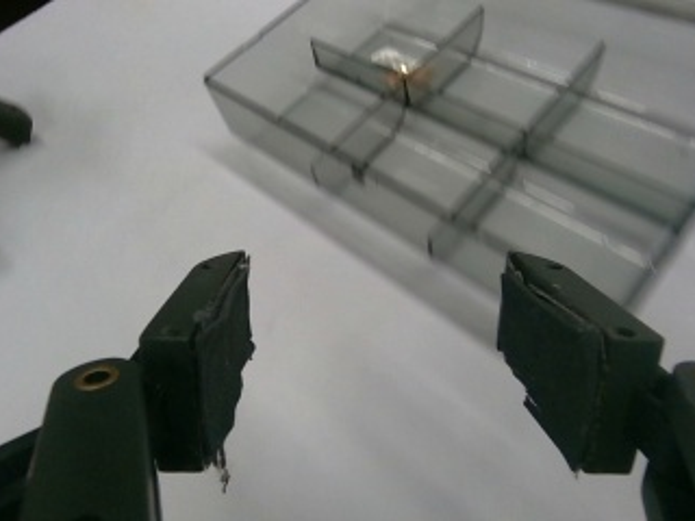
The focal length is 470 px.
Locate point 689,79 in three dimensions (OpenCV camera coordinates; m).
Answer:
(0.154, -0.082, 0.215)

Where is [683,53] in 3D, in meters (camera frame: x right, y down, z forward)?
(0.159, -0.098, 0.226)

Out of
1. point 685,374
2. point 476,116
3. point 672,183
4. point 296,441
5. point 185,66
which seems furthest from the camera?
point 185,66

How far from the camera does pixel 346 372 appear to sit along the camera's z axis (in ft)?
0.572

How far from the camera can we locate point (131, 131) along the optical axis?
265 millimetres

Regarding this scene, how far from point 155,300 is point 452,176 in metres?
0.142

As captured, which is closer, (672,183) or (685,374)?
(685,374)

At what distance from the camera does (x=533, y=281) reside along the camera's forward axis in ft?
0.293

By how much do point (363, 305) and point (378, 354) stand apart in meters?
0.021

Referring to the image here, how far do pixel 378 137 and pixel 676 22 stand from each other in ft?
0.509

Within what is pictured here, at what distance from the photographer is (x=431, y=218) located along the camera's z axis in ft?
0.530

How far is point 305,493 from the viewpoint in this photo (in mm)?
156

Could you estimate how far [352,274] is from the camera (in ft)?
0.638

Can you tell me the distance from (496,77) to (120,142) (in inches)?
8.07

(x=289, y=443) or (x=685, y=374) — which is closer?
(x=685, y=374)

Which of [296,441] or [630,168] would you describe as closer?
[296,441]

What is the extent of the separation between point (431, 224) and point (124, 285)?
0.140 m

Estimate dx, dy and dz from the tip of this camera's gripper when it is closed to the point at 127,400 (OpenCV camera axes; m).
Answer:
(-0.034, 0.012, -0.053)

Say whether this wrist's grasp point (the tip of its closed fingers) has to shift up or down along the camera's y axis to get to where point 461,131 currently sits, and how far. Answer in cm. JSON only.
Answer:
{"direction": "up", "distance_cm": 6.7}

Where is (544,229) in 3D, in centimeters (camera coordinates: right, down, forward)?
(7.8, -1.2, 18.9)

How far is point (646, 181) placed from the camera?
0.190 metres

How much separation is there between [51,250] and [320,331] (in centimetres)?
14.7

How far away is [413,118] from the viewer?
230 mm

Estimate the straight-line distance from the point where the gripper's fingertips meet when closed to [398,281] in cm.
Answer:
7.8

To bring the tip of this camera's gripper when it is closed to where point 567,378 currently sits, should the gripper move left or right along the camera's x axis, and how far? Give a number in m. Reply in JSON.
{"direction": "right", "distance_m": 0.030}

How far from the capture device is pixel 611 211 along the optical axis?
188mm

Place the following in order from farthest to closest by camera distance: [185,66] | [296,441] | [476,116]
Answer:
[185,66] > [476,116] > [296,441]
